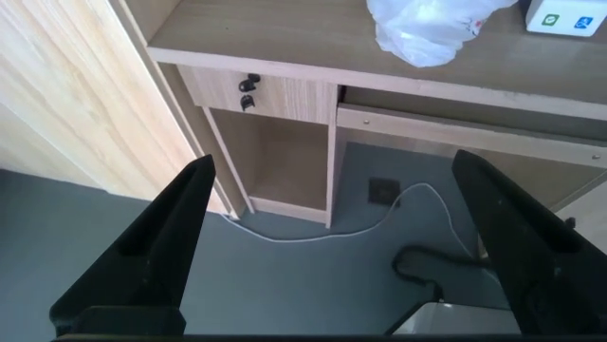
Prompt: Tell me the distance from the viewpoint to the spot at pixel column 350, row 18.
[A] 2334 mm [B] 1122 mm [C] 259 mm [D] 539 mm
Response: D

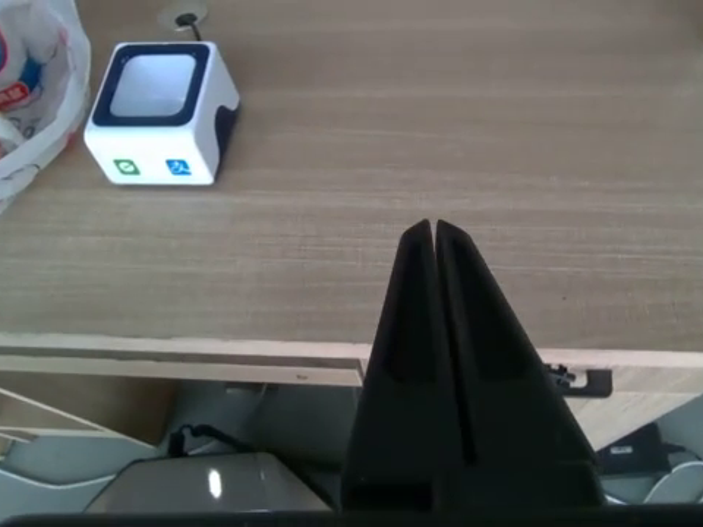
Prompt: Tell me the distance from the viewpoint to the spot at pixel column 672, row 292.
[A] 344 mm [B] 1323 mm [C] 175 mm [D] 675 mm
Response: A

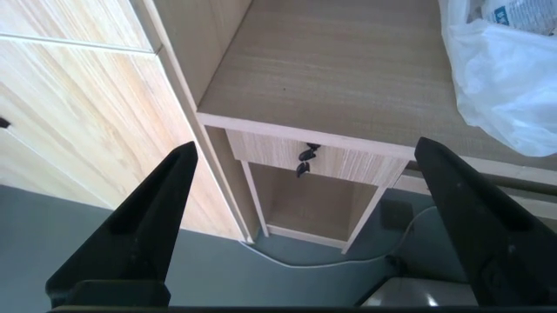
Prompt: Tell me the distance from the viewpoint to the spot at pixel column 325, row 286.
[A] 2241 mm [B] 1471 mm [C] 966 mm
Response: C

